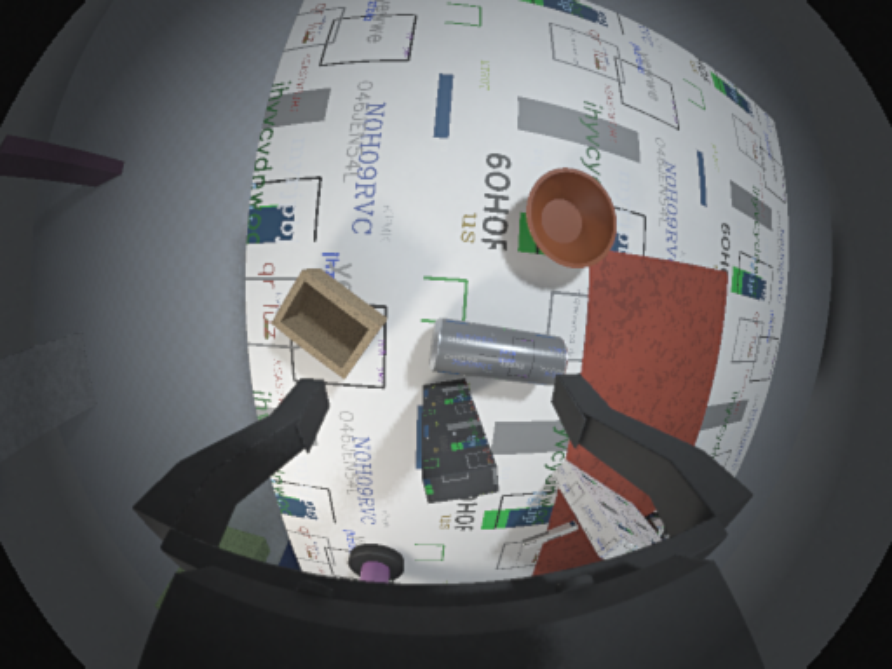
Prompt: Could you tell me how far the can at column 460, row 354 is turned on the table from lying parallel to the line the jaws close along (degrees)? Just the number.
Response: 10

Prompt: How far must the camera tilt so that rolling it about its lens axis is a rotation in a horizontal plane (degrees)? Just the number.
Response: 12

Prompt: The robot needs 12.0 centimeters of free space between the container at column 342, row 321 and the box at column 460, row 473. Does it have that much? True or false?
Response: False

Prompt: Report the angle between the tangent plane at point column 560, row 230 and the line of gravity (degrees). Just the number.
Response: 89

